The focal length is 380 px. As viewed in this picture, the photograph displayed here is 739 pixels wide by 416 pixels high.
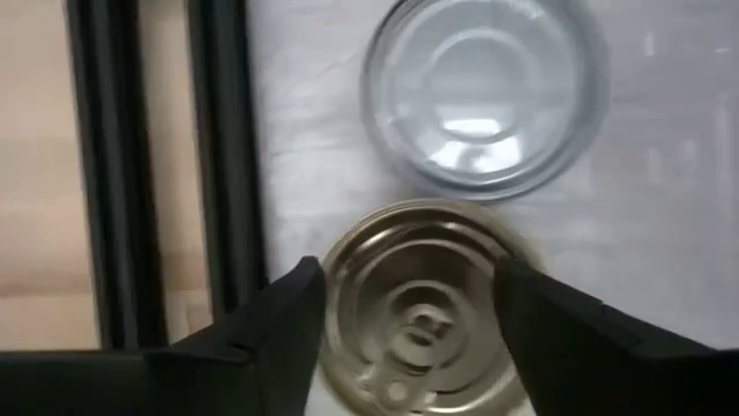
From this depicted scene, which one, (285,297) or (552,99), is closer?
(285,297)

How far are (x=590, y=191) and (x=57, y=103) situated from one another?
0.819 ft

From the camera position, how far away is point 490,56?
0.535 ft

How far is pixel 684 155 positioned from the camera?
0.158m

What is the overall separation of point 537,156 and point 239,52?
0.138 metres

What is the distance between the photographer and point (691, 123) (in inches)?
6.20

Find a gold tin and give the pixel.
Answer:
(418,312)

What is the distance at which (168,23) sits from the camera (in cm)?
17.1

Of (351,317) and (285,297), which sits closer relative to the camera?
(285,297)

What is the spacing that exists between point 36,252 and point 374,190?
0.546 feet

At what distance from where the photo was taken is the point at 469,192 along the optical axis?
0.534ft

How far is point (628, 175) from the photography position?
0.161m

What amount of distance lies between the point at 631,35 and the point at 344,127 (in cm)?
12.9

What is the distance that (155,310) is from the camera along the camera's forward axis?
0.174 meters

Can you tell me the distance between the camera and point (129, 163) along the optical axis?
0.164 meters

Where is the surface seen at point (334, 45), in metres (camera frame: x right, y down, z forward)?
(-0.017, -0.075, 0.169)

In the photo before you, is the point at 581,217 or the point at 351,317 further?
the point at 581,217

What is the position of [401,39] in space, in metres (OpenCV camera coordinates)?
(0.012, -0.075, 0.163)
